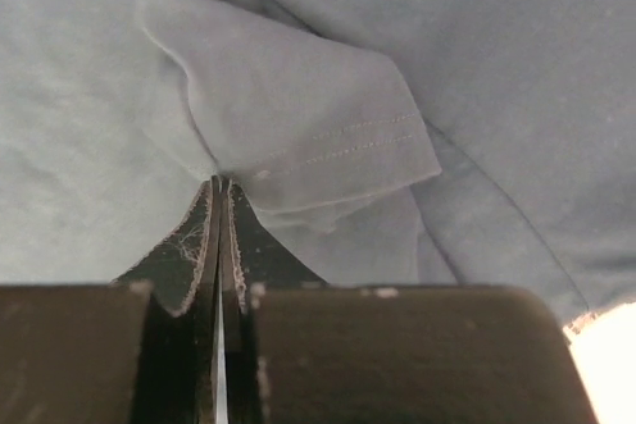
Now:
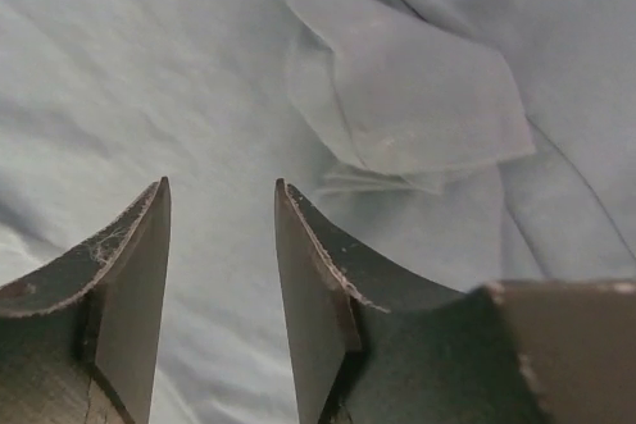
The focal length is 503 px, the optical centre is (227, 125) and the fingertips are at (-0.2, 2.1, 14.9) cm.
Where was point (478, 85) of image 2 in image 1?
[371, 100]
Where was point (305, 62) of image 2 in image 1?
[160, 86]
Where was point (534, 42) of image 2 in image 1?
[438, 46]
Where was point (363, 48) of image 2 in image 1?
[222, 66]
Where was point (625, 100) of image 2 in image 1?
[546, 106]
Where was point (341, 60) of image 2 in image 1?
[195, 82]
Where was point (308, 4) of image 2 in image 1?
[158, 19]
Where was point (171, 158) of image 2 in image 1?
[52, 197]
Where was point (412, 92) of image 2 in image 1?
[287, 115]
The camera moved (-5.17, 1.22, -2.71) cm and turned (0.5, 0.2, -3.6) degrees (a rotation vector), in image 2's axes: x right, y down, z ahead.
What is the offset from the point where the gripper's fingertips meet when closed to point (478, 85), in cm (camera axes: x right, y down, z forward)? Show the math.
In image 1: (371, 100)
Lens distortion: small
Corrected for the turn = (371, 100) rotated by (-0.5, -0.2, 3.6) degrees = (370, 113)
Disparity in x = 370 - 478 = -108 px
Pixels from centre = 370 - 227 = 143 px
Depth = (focal length × move right - pixels from centre × move ahead) / disparity = (503 × (-5.17) - 143 × (-2.71)) / (-108) = (-2600.51 - (-387.53)) / (-108) = -2212.98 / (-108) = 20.5 cm
Right of the camera ≈ 10.4 cm
Down from the camera ≈ -1.7 cm
Offset = (right, down, depth) - fingertips = (10.4, -1.7, 20.5) - (-0.2, 2.1, 14.9) = (10.6, -3.8, 5.6) cm
Would closing now pinch that exact spot? no
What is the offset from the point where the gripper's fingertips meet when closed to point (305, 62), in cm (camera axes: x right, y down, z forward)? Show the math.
In image 1: (160, 86)
Lens distortion: small
Corrected for the turn = (160, 86) rotated by (-0.5, -0.2, 3.6) degrees = (161, 86)
Disparity in x = 161 - 305 = -144 px
Pixels from centre = 161 - 227 = -66 px
Depth = (focal length × move right - pixels from centre × move ahead) / disparity = (503 × (-5.17) - (-66) × (-2.71)) / (-144) = (-2600.51 - 178.86) / (-144) = -2779.37 / (-144) = 19.3 cm
Right of the camera = (x - centre x) × depth / focal length = (305 - 227) × 19.3 / 503 = 3.0 cm
Down from the camera = (y - centre y) × depth / focal length = (62 - 125) × 19.3 / 503 = -2.4 cm
Offset = (right, down, depth) - fingertips = (3.0, -2.4, 19.3) - (-0.2, 2.1, 14.9) = (3.2, -4.5, 4.4) cm
Would closing now pinch that exact spot? no
